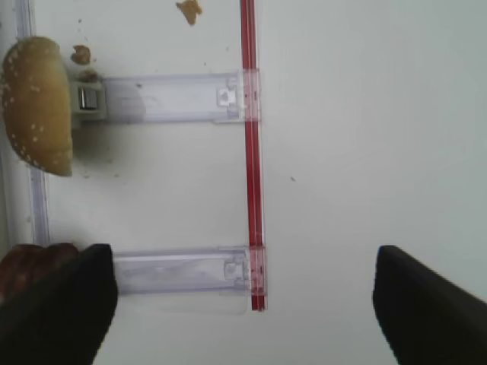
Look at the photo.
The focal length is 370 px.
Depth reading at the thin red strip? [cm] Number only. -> 27.3
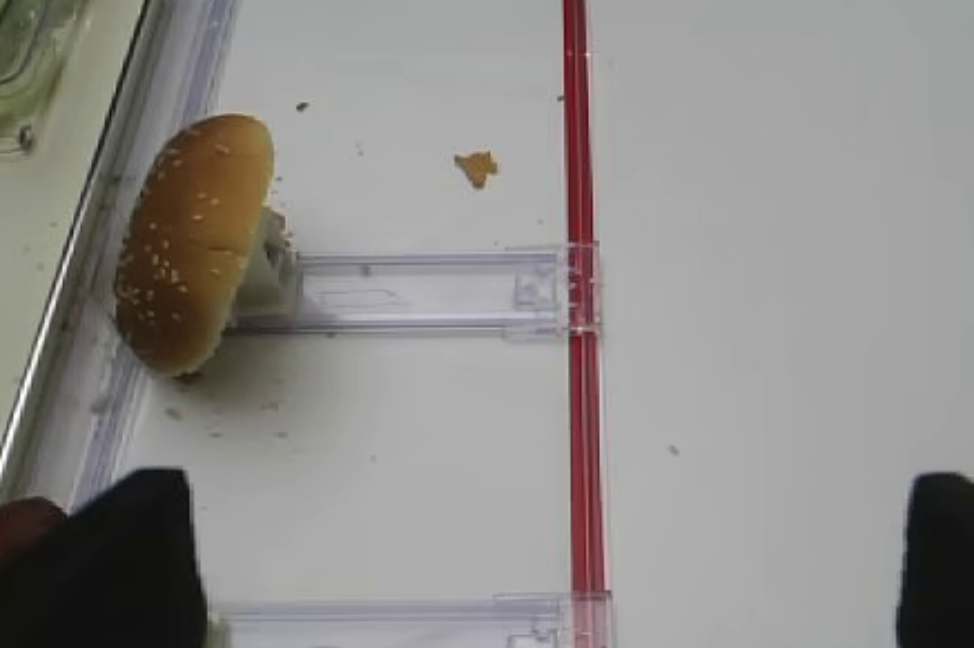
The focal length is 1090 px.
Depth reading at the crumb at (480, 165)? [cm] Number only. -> 44.5
